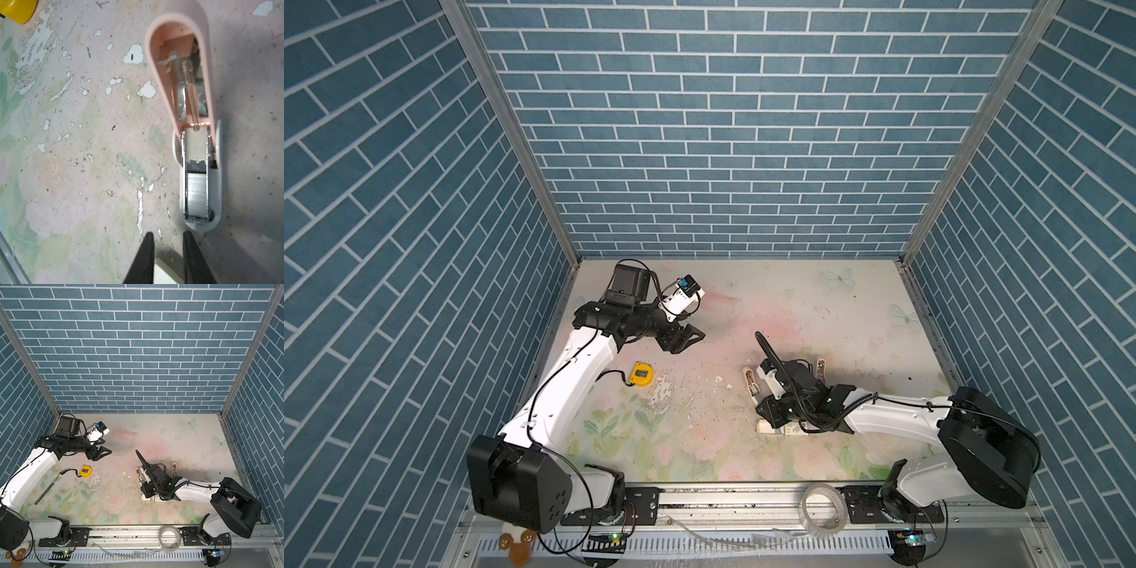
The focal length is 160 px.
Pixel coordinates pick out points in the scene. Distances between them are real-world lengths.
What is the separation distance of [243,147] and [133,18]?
0.14 m

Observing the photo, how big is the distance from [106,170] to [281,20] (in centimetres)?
16.5

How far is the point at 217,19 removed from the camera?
0.11m

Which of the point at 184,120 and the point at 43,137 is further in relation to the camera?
the point at 43,137

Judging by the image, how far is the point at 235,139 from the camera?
0.321ft

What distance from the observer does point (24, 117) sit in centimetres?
22.7

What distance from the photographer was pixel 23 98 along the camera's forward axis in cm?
23.2

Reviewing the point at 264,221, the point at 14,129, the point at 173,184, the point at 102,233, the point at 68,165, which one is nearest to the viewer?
the point at 264,221

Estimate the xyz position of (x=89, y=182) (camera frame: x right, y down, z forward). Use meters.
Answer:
(-0.048, 0.036, 0.159)

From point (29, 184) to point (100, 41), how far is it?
0.17 meters

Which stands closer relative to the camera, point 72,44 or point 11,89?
point 72,44

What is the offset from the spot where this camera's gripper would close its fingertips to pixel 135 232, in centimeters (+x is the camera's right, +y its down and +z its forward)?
(-1.8, 1.4, 3.7)

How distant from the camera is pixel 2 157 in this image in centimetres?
24.3

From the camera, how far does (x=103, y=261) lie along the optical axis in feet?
0.47

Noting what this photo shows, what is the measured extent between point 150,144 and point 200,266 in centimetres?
8.4

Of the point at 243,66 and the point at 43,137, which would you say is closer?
the point at 243,66

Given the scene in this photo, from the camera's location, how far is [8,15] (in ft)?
0.78

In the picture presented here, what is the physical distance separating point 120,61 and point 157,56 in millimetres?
100

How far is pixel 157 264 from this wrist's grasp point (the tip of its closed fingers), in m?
0.03

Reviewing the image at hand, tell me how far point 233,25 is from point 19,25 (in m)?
0.28

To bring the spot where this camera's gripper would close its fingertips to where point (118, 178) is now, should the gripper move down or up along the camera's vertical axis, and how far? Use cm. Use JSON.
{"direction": "up", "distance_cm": 2.4}

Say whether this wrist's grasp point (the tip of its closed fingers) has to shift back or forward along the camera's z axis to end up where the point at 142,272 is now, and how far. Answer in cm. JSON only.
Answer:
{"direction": "back", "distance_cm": 2.9}

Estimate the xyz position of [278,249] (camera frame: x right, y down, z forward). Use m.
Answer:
(0.079, 0.058, 0.080)

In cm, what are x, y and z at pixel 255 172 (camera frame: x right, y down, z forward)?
(7.1, 1.8, 9.0)

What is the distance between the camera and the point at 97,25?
17.6 centimetres

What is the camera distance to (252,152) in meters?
0.09

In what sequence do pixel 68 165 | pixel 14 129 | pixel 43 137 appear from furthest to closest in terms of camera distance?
pixel 14 129, pixel 43 137, pixel 68 165
